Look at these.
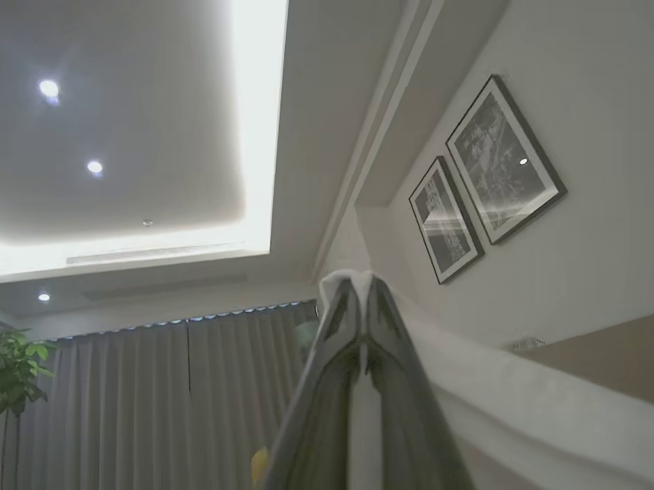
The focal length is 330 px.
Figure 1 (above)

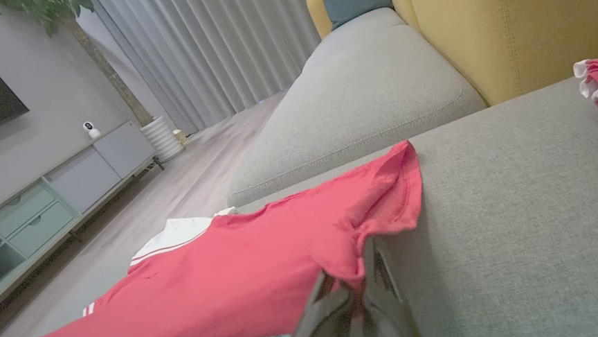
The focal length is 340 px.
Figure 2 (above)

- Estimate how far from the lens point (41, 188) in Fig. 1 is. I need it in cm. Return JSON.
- {"value_cm": 233}
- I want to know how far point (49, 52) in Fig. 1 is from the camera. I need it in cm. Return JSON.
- {"value_cm": 162}
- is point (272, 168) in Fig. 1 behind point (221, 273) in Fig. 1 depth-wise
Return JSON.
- {"value": false}
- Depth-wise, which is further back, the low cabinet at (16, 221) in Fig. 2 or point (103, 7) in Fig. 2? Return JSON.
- {"value": "point (103, 7) in Fig. 2"}
